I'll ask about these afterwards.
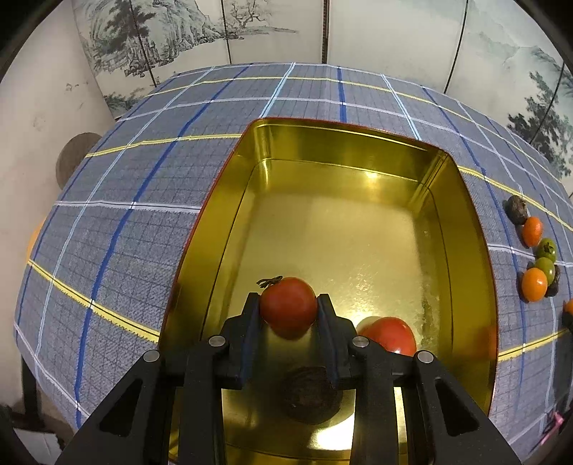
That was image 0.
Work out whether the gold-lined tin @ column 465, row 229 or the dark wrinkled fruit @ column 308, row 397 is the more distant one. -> The gold-lined tin
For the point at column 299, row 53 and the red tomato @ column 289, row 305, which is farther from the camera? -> The point at column 299, row 53
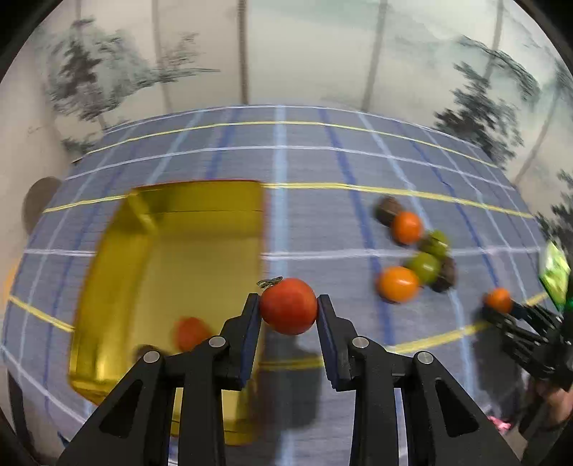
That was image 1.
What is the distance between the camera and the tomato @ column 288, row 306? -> 0.104 m
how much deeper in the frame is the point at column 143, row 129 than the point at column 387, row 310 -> 0.230 m
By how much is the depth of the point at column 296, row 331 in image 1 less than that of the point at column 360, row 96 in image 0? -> 0.175 m
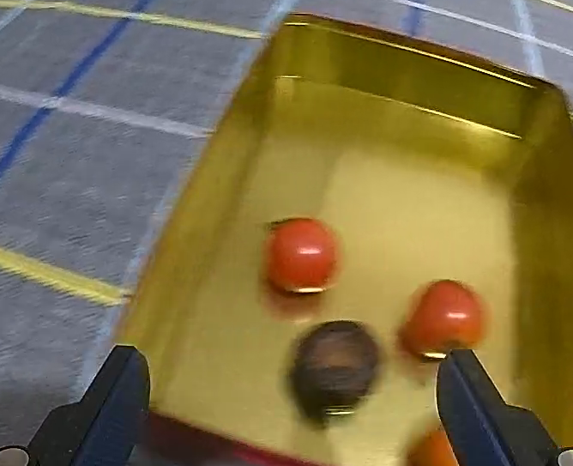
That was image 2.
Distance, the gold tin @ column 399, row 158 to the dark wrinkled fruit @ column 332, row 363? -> 0.141 m
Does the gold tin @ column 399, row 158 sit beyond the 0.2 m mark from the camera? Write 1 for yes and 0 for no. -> 1
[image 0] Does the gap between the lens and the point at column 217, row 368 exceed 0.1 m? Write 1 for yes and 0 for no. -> 0
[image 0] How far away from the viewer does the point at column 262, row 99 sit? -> 0.273 m
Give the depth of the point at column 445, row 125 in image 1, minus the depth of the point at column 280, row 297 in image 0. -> 0.570 m
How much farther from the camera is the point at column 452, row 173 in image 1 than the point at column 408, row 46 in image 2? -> 0.077 m
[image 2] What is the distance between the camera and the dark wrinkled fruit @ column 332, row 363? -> 0.186 m
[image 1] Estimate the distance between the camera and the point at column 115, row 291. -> 0.184 m
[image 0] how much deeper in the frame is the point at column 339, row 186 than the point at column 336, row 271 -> 0.035 m
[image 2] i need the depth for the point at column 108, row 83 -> 0.305 m
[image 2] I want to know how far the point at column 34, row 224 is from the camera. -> 0.236 m
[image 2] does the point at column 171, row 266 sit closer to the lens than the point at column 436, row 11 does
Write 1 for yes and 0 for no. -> 1
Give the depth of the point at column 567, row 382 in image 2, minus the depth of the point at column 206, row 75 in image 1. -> -0.486 m
